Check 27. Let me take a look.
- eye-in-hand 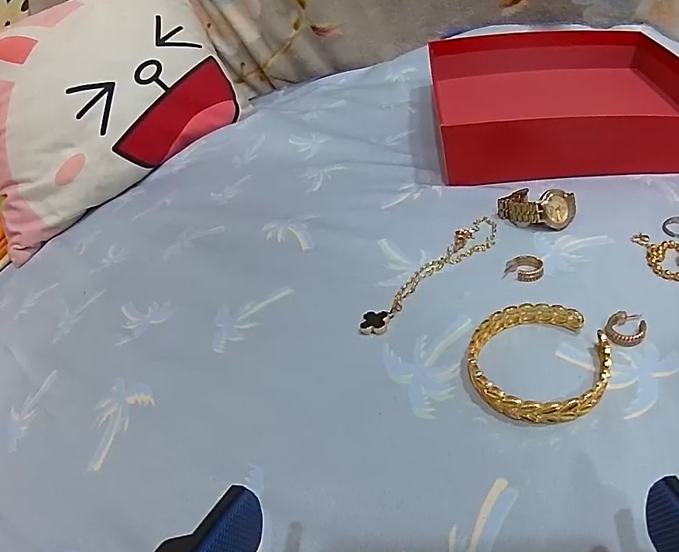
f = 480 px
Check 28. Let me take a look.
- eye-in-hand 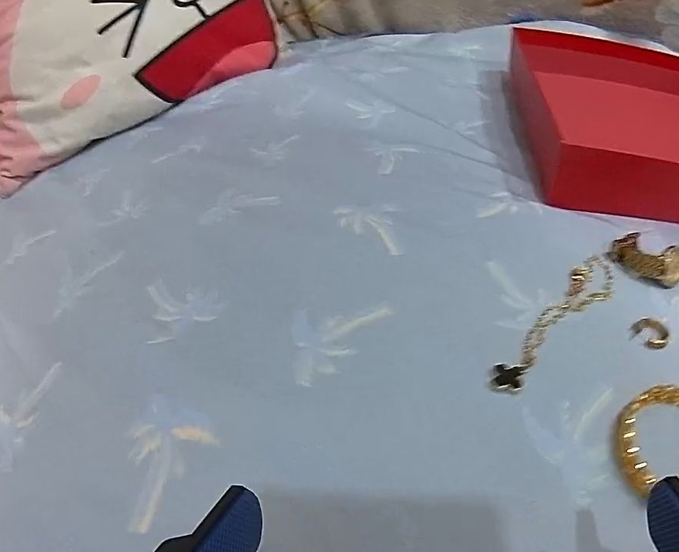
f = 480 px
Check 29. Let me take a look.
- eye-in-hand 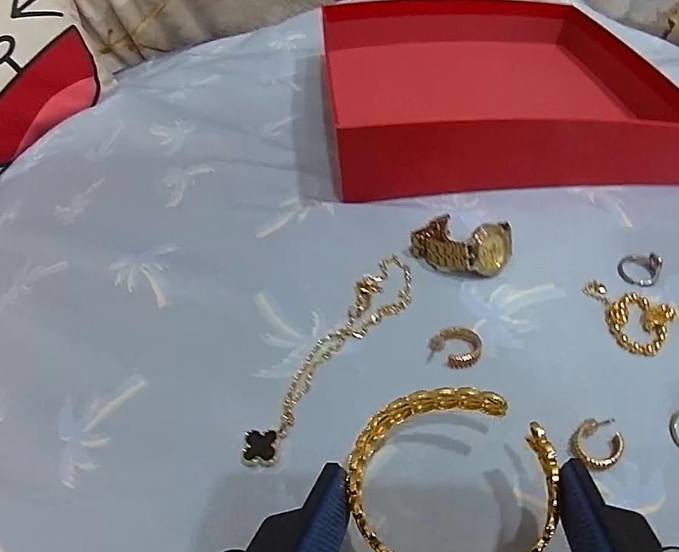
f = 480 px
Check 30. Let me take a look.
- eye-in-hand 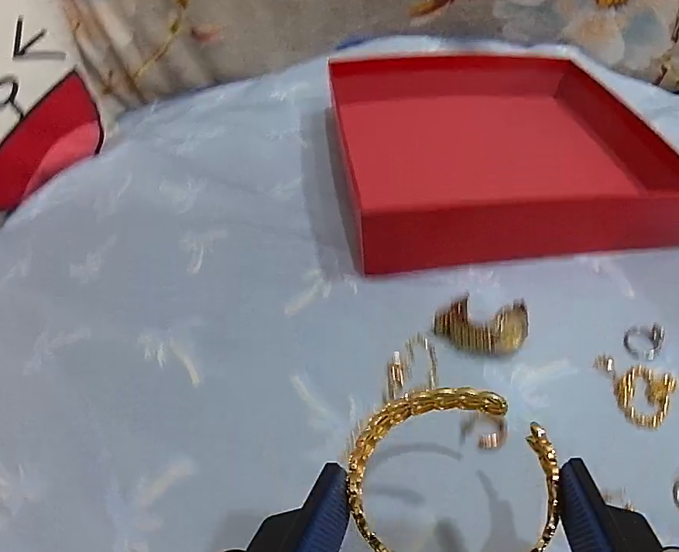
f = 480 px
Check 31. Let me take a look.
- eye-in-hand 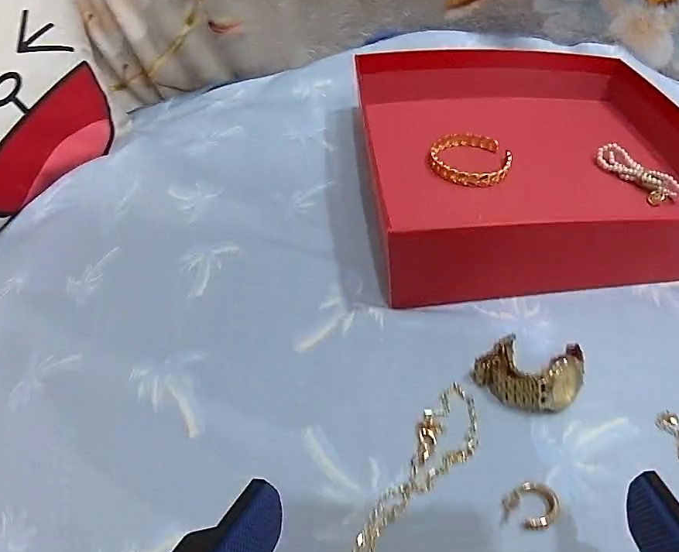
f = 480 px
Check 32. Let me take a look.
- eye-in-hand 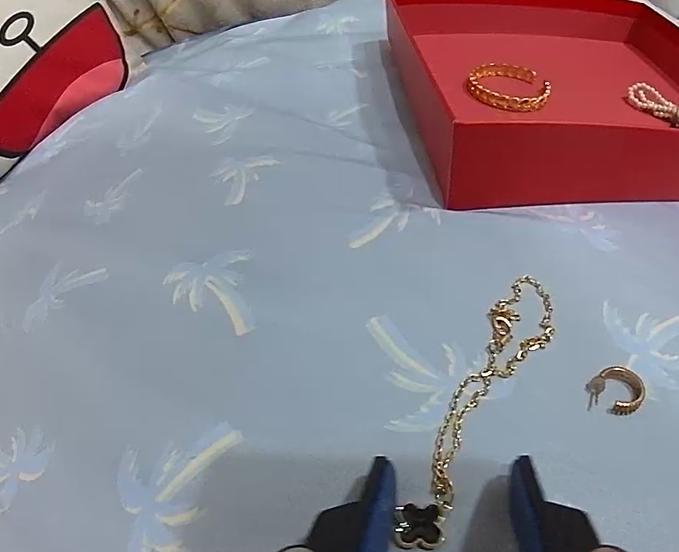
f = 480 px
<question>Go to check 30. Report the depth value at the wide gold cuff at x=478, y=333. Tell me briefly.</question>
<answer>Close to 0.209 m.</answer>
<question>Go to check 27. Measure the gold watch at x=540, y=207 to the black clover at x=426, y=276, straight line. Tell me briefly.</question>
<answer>Looks like 0.076 m.</answer>
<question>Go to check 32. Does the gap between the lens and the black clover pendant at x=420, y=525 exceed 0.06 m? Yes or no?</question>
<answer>yes</answer>
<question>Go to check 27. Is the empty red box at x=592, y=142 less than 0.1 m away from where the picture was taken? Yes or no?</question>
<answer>no</answer>
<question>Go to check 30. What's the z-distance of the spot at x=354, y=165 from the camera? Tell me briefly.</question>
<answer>Maybe 0.356 m.</answer>
